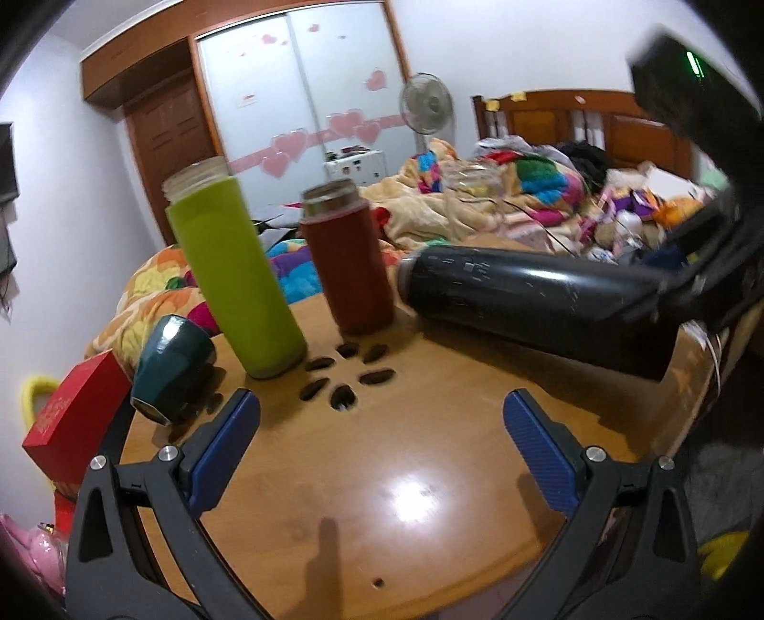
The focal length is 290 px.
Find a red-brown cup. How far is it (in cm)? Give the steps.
Pixel: (349, 267)
Edge pixels: (316, 269), (379, 247)
Size in pixels = √((379 - 316)² + (269 - 247)²) = 67 px
Real size ≈ 5.4 cm
Depth = focal length · real size / size in pixels = 290 · 5.4 / 67 = 23.4 cm
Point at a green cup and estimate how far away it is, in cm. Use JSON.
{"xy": [234, 277], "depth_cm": 19.4}
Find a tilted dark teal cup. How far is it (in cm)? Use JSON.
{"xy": [172, 367], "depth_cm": 20.2}
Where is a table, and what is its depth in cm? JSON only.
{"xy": [344, 372], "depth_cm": 22.4}
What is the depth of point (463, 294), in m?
0.203
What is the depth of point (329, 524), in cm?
12.0
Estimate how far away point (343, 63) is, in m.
1.626
